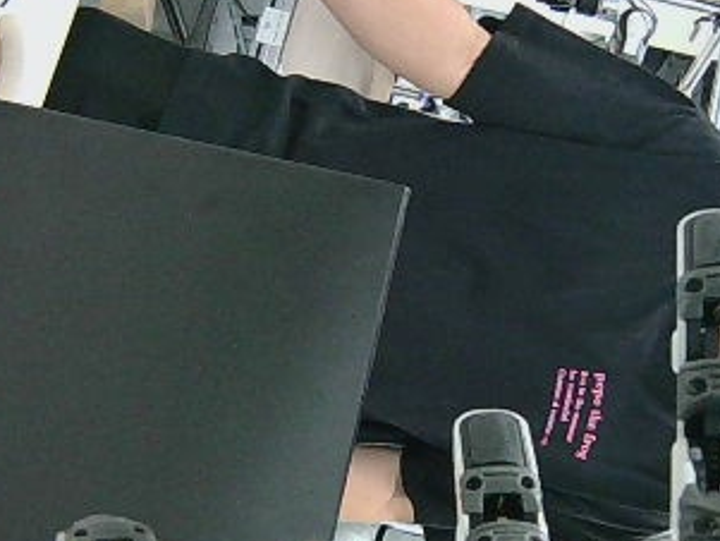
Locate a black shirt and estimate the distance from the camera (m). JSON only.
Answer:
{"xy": [525, 259], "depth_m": 1.158}

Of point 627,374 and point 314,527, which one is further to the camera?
point 627,374

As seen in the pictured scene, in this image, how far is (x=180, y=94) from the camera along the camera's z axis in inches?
48.68

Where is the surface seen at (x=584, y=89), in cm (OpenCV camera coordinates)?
(24.3, -19.5, 119.3)

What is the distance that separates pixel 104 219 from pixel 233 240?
59 millimetres

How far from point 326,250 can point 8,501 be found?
180mm

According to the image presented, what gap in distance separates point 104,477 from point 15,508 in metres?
0.04

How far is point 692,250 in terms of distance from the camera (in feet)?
0.82

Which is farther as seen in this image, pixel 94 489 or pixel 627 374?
pixel 627 374

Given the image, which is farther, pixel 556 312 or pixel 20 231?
pixel 556 312

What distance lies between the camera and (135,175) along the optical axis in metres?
0.51

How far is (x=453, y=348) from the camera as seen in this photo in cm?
113.7

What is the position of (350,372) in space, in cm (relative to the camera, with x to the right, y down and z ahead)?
(-0.4, 4.5, 49.4)

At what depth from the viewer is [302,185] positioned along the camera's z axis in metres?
0.50

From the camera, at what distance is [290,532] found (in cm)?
49.1

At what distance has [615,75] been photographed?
1.21m

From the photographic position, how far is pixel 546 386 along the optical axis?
1.13 m

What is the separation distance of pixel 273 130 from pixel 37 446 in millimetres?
760
